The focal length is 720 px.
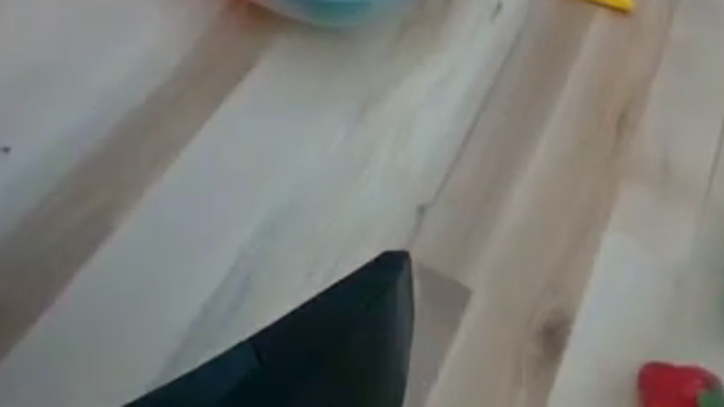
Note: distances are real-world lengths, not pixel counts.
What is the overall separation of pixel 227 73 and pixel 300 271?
99mm

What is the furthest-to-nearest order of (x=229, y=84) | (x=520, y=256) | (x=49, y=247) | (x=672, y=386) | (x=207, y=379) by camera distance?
(x=229, y=84) > (x=520, y=256) > (x=49, y=247) > (x=672, y=386) > (x=207, y=379)

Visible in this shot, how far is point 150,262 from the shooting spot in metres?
0.284

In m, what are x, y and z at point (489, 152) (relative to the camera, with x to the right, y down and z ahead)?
(0.060, -0.024, 0.328)

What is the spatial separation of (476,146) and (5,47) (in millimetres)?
201

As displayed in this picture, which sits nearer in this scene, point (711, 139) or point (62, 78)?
point (62, 78)

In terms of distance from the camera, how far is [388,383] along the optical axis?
9.3 cm

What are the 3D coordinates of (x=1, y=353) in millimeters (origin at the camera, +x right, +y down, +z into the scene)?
(-115, 48, 264)

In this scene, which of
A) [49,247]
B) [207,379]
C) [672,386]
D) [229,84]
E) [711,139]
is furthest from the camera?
[711,139]

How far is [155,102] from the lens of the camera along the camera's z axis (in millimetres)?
318

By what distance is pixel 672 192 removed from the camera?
33.1 cm

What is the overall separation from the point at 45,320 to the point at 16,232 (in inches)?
1.43

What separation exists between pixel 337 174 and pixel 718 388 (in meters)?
0.175

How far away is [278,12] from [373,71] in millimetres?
54

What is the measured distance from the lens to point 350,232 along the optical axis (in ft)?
0.984

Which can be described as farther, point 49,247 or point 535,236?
point 535,236

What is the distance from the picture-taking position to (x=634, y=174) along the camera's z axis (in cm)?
33.3

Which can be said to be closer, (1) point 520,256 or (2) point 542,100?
(1) point 520,256

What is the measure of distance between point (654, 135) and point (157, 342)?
0.247m

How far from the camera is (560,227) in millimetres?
313

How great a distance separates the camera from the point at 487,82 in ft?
1.144

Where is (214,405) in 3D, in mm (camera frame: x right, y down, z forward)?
(-12, 17, 66)

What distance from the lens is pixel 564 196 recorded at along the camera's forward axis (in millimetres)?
322
